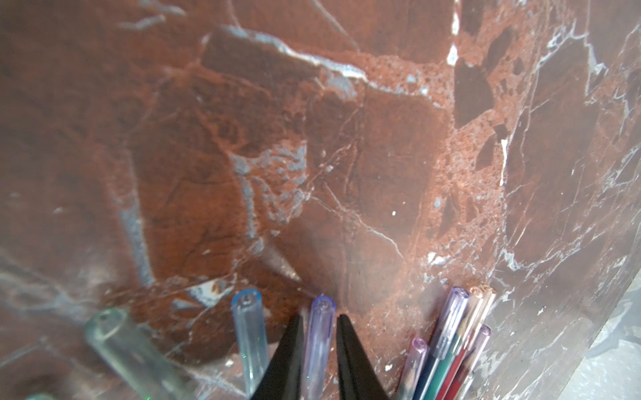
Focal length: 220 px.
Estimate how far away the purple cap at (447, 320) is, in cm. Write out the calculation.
Actual size ≈ 4.8 cm
Edges: (433, 356), (462, 288)
Apparent size = √((462 - 433)² + (356 - 288)²) = 74 px
Distance = focal length · actual size / apparent size = 220 · 4.8 / 74 = 14.3 cm
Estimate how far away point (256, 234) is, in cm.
7.6
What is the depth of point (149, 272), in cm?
6.5
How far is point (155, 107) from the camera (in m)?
0.05
